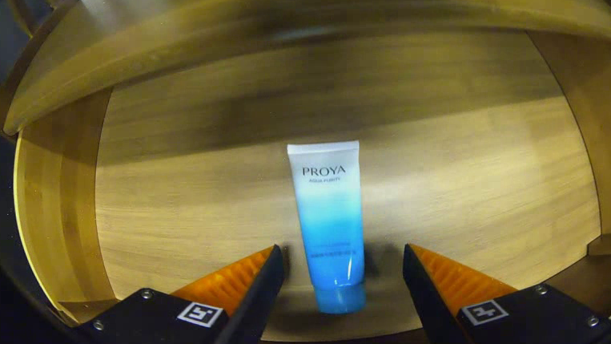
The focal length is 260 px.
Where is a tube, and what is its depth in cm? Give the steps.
Pixel: (324, 161)
Edges: (301, 229), (362, 226)
Apparent size = sqrt((362 - 301)**2 + (229 - 226)**2) = 61 px
Real size ~ 3.6 cm
Depth = focal length * real size / apparent size = 260 * 3.6 / 61 = 15.3 cm
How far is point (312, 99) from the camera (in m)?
0.20
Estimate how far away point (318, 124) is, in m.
0.19
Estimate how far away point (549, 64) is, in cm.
21.1
